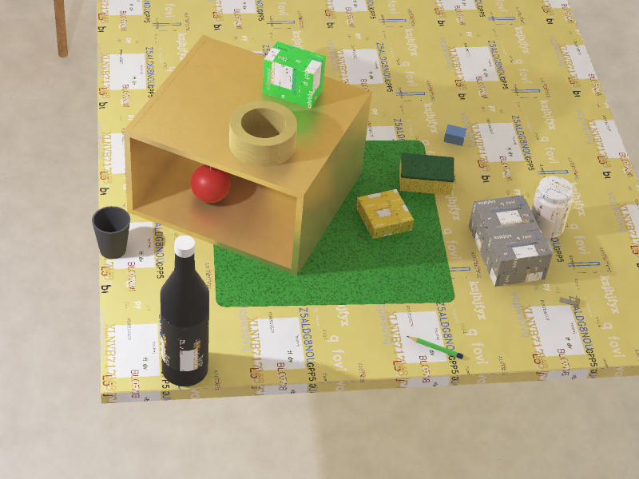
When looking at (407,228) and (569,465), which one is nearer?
(407,228)

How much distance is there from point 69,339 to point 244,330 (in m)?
1.097

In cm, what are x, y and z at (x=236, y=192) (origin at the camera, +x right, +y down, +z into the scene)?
(-15.2, -8.6, 254.6)

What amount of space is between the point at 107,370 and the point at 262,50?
87.9cm

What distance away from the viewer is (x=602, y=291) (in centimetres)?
245.5

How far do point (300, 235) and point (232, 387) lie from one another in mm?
291

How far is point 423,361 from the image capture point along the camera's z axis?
2.317 metres

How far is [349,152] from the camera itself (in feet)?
8.128

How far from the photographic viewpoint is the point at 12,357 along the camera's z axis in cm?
327.5

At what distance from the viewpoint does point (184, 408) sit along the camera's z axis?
10.521 feet

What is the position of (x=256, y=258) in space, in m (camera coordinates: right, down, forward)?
(-0.111, 0.033, 2.444)

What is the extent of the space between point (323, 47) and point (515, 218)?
2.106 feet

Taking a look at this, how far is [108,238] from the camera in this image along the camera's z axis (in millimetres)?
2377

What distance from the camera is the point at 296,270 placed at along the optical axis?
95.26 inches

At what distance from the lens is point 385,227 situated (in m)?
2.494

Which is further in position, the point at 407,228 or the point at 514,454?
the point at 514,454

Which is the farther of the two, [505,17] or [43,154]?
[43,154]
